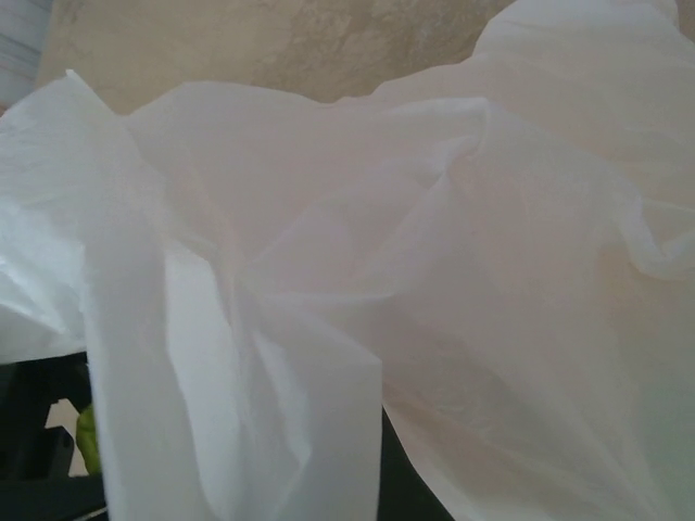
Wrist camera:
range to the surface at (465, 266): 213 millimeters
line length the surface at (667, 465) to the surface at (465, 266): 116 millimeters
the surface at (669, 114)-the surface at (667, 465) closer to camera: the surface at (667, 465)
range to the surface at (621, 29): 217 millimeters
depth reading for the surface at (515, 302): 207 millimeters
